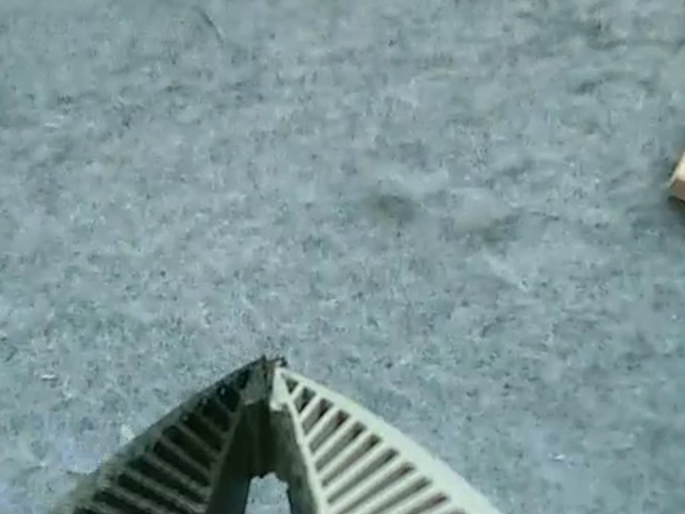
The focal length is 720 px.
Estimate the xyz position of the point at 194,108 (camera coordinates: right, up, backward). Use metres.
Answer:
(-0.042, 0.042, -0.202)

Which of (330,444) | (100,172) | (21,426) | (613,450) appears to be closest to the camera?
(330,444)

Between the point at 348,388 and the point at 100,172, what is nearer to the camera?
the point at 348,388

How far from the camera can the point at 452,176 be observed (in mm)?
183

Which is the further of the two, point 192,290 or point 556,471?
point 192,290

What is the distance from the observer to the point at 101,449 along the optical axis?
172 millimetres

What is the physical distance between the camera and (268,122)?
196 millimetres

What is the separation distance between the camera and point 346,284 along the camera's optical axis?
178 mm

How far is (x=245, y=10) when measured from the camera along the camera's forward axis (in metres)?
0.21

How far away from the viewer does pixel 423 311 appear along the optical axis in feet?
0.57

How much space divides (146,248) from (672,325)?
0.13 meters

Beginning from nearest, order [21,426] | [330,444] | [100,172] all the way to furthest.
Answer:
[330,444], [21,426], [100,172]

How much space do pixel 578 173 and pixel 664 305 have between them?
1.44 inches

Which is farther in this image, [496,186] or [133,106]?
[133,106]

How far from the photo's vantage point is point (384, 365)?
0.556 ft

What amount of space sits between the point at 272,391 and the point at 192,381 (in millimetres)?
59

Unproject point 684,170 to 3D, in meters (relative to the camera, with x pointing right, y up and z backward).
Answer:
(0.076, 0.019, -0.166)

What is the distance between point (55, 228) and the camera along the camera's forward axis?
19.5 centimetres

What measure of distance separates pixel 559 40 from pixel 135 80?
117 millimetres

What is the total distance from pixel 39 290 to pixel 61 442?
0.04 m

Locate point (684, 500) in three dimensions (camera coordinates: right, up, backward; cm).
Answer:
(7.0, -5.0, -15.1)

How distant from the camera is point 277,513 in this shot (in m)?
0.16

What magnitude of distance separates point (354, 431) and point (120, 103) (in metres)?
0.14
